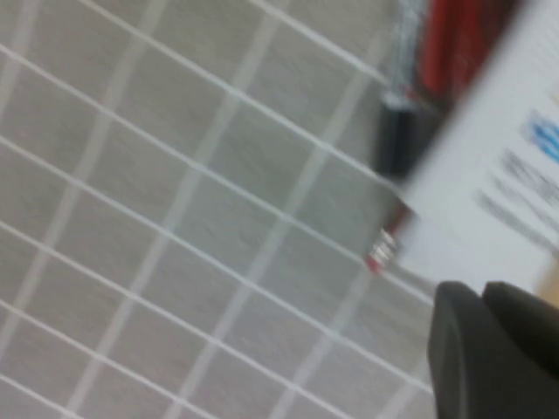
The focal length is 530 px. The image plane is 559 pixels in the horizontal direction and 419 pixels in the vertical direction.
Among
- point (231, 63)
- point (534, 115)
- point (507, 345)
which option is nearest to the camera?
point (507, 345)

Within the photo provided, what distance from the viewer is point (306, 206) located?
0.260 meters

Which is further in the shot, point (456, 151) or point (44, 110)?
point (44, 110)

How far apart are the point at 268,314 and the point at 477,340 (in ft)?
0.634

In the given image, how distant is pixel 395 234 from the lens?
0.257 metres

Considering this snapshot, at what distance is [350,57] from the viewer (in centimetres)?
24.4

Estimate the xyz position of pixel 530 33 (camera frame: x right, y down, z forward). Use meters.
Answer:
(0.091, -0.065, 0.188)

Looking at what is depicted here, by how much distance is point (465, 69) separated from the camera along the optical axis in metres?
0.227

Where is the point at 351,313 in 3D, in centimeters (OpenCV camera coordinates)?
(4.0, 5.0, 27.0)

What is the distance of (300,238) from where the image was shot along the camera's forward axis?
0.263m

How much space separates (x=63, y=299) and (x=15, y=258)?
0.032 meters

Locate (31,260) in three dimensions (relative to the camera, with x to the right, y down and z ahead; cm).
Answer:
(-12.4, 2.3, 27.5)

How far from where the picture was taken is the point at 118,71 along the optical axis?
0.819 feet

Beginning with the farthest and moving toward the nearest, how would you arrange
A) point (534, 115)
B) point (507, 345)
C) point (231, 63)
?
point (231, 63) → point (534, 115) → point (507, 345)

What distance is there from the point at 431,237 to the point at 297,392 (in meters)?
0.110

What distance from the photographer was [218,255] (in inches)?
10.56

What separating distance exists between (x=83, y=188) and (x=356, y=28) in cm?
15.2

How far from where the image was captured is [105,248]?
271 millimetres

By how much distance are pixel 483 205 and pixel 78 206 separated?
0.621 ft

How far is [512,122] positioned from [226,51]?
0.420 ft

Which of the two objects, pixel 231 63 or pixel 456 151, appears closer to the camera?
pixel 456 151

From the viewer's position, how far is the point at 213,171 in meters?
0.258
